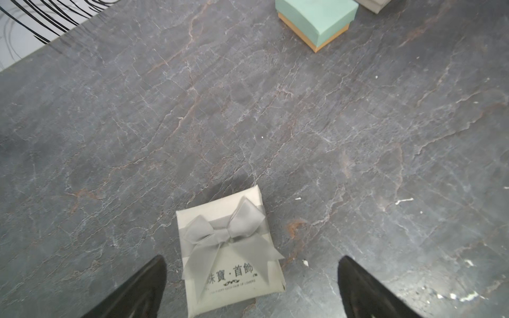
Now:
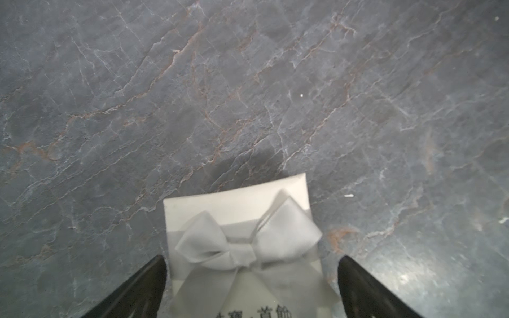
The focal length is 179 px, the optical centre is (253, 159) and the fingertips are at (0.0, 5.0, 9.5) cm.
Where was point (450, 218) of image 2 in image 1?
[364, 205]
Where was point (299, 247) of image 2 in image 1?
[253, 225]
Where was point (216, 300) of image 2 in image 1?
[208, 265]
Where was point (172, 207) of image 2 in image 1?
[181, 215]
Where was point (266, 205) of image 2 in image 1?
[235, 205]
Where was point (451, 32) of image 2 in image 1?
[350, 88]
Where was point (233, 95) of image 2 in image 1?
[219, 142]
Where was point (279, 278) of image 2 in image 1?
[244, 246]
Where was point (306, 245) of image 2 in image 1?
[256, 223]
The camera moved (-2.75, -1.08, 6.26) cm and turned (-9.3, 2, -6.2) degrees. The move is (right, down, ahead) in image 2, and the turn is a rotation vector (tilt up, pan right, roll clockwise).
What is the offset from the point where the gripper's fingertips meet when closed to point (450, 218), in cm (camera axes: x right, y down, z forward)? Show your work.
Same point in image 1: (364, 205)
Lens distortion: small
With the camera's turn undone = (364, 205) rotated by (9.3, -2, 6.2) degrees = (348, 185)
Shift in x = 348 - 450 = -102 px
Pixels from centre = 348 - 253 = 95 px
Depth = (focal length * move right - pixels from centre * move ahead) / shift = (179 * (-2.75) - 95 * 6.26) / (-102) = (-492.25 - 594.7) / (-102) = -1086.95 / (-102) = 10.7 cm
Right of the camera ~ 11.9 cm
Down from the camera ~ 3.3 cm
Offset = (right, down, depth) - fingertips = (11.9, 3.3, 10.7) - (0.0, 5.0, 9.5) = (11.9, -1.7, 1.2) cm
Between the fingers? no
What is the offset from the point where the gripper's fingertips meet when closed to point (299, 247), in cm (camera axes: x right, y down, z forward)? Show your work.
Same point in image 1: (253, 225)
Lens distortion: small
With the camera's turn undone = (253, 225) rotated by (9.3, -2, 6.2) degrees = (242, 193)
Shift in x = 242 - 299 = -57 px
Pixels from centre = 242 - 253 = -11 px
Depth = (focal length * move right - pixels from centre * move ahead) / shift = (179 * (-2.75) - (-11) * 6.26) / (-57) = (-492.25 - (-68.86)) / (-57) = -423.39 / (-57) = 7.4 cm
Right of the camera ~ 2.0 cm
Down from the camera ~ 3.4 cm
Offset = (right, down, depth) - fingertips = (2.0, 3.4, 7.4) - (0.0, 5.0, 9.5) = (2.0, -1.6, -2.1) cm
Between the fingers? no
